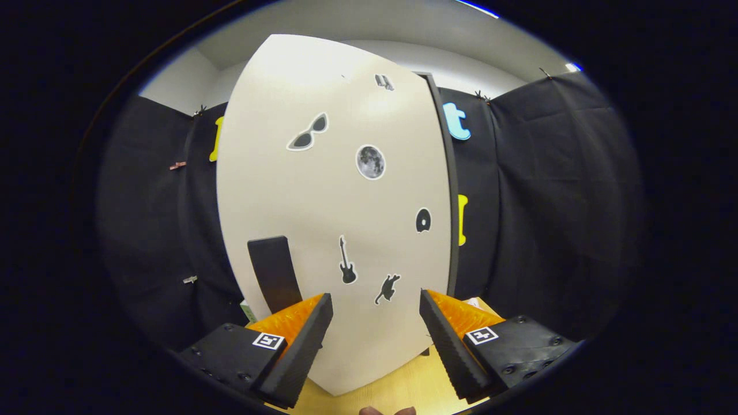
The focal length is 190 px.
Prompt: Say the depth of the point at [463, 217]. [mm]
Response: 1005

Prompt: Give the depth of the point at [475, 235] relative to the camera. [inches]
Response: 40.3

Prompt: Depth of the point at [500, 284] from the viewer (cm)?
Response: 97.7

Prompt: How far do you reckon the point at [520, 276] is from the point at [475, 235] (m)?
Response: 0.437

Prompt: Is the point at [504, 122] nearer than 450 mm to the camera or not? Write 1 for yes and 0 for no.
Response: 0

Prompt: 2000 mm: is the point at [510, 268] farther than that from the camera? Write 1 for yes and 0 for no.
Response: 0

